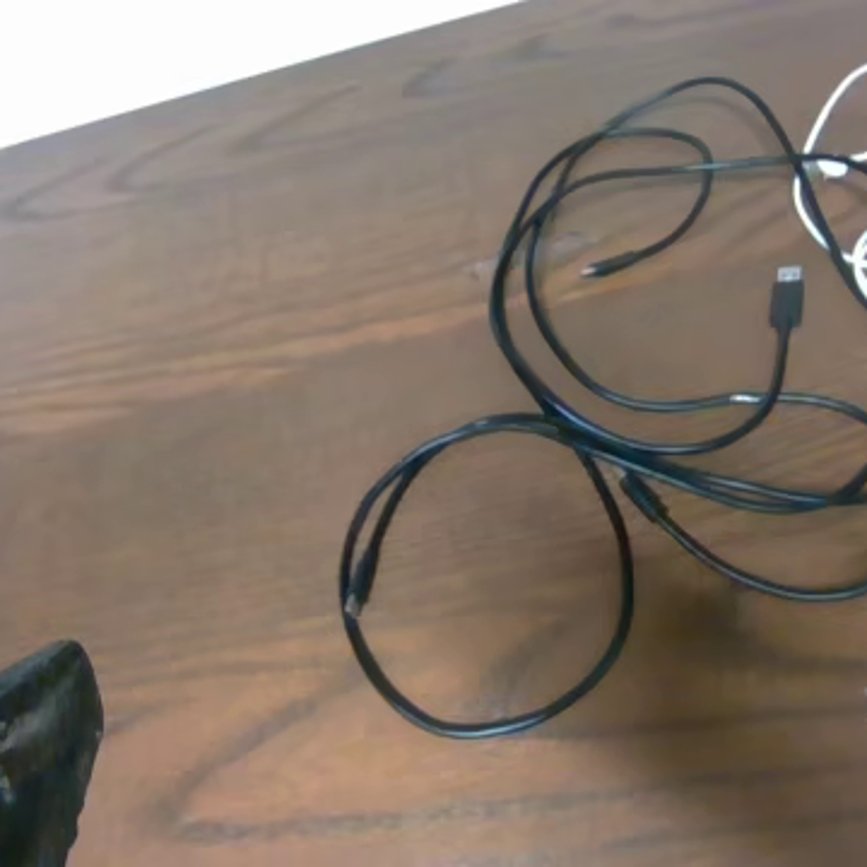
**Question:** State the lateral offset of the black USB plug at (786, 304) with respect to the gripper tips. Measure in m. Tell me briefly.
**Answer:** From here, 0.157m to the right.

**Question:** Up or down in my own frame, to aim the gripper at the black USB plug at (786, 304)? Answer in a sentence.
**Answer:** You'd move down.

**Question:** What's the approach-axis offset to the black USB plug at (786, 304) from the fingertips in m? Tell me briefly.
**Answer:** Around 0.316m to go.

